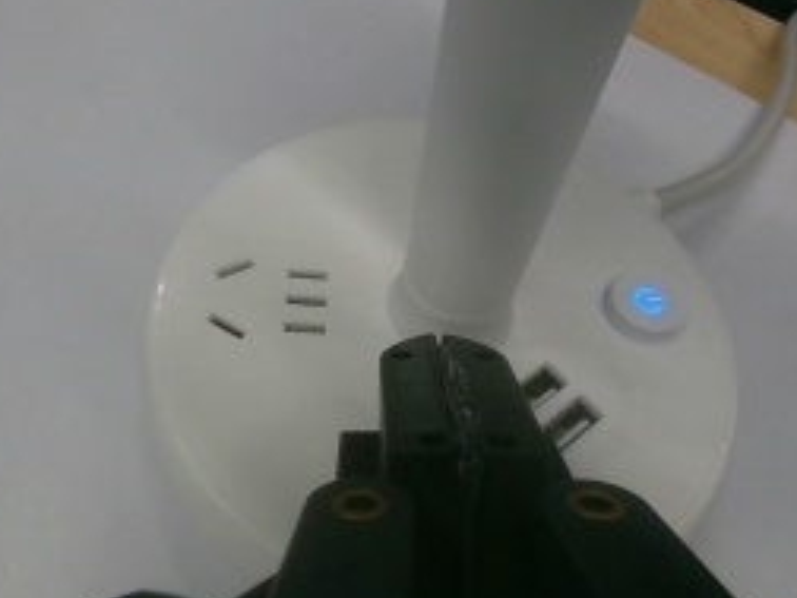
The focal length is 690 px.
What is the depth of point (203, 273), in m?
0.134
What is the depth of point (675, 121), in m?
0.222
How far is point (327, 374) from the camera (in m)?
0.124
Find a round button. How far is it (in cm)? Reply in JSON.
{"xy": [643, 305], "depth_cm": 13.7}
